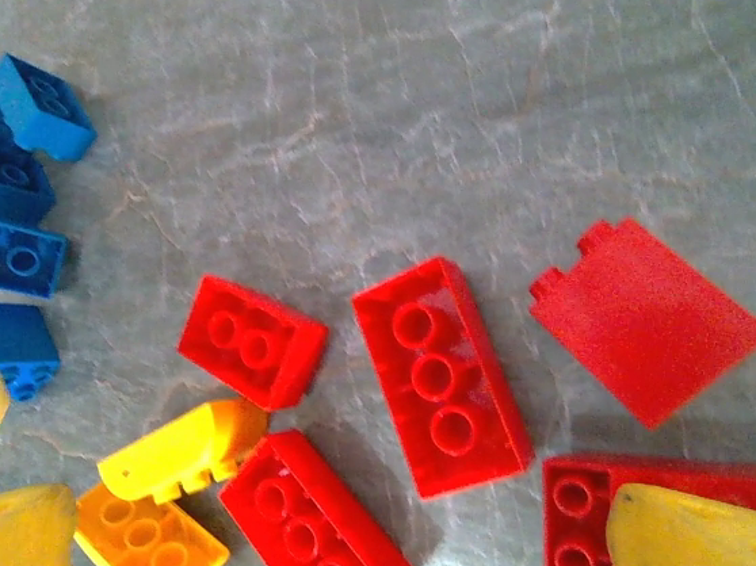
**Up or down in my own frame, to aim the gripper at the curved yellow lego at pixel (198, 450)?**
Move down.

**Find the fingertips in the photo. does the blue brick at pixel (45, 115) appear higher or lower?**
In the photo, the blue brick at pixel (45, 115) appears higher than the fingertips.

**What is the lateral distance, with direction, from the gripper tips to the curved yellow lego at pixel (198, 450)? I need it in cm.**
It comes to 4.9 centimetres to the left.

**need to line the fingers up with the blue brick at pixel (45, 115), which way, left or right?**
Left, I think.

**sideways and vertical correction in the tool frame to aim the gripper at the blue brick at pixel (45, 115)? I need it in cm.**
Shift 13.8 centimetres to the left and 4.7 centimetres up.

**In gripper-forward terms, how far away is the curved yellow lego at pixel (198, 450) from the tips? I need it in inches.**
Estimated 2.9 inches.

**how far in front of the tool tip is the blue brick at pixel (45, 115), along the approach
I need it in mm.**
191 millimetres more.

